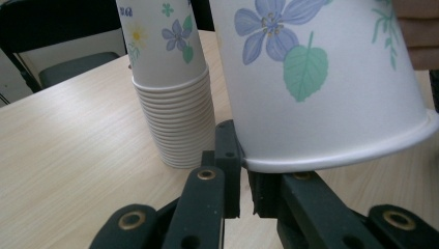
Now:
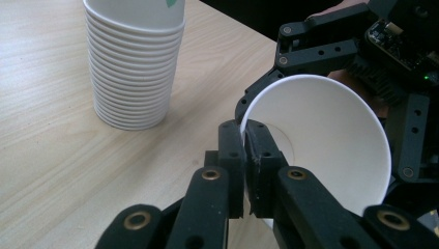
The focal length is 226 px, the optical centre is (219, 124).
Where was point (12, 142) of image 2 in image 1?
[108, 193]
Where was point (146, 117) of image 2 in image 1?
[198, 154]
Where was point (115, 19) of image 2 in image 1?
[153, 86]
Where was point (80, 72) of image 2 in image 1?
[147, 128]
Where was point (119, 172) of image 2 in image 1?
hidden
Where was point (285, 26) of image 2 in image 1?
moved
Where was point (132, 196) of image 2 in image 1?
hidden
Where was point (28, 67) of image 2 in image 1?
[114, 134]
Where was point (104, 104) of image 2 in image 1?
[163, 150]
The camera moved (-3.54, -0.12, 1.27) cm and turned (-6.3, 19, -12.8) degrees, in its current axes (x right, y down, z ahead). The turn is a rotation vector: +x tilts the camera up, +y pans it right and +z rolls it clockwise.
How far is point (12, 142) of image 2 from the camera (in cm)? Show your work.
Match in image 1: (108, 193)
Lens distortion: small
Corrected for the turn = (108, 193) rotated by (6.3, -19, 12.8) degrees = (-18, 140)
Shift in x = -18 - 12 = -30 px
Pixels from centre = -18 - 219 = -237 px
Depth = (focal length × move right - pixels from centre × move ahead) / shift = (226 × (-3.54) - (-237) × 1.27) / (-30) = (-800.04 - (-300.99)) / (-30) = -499.05 / (-30) = 16.6 cm
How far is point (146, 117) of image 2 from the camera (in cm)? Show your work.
Match in image 1: (198, 154)
Lens distortion: small
Corrected for the turn = (198, 154) rotated by (6.3, -19, 12.8) degrees = (114, 116)
Shift in x = 114 - 146 = -32 px
Pixels from centre = 114 - 219 = -105 px
Depth = (focal length × move right - pixels from centre × move ahead) / shift = (226 × (-3.54) - (-105) × 1.27) / (-32) = (-800.04 - (-133.35)) / (-32) = -666.69 / (-32) = 20.8 cm
